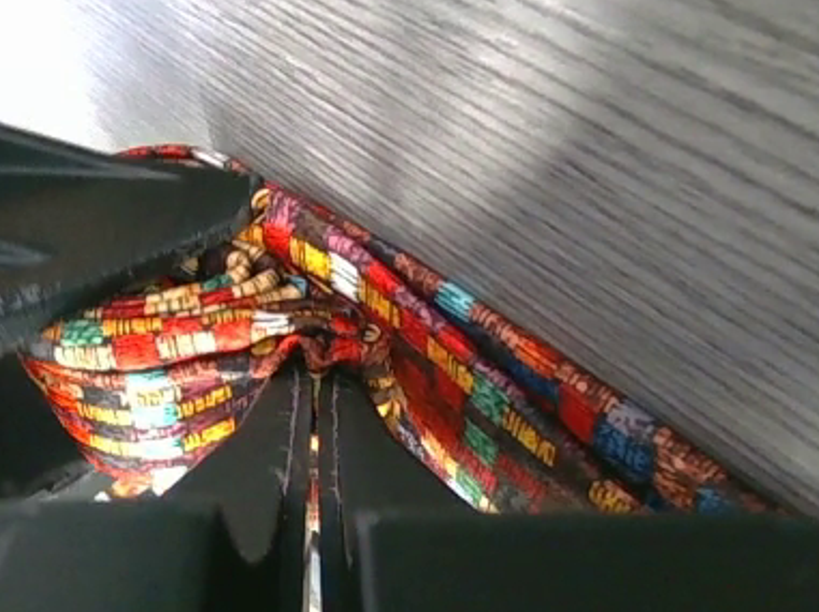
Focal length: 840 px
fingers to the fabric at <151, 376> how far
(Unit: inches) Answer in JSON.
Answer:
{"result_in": 1.2}
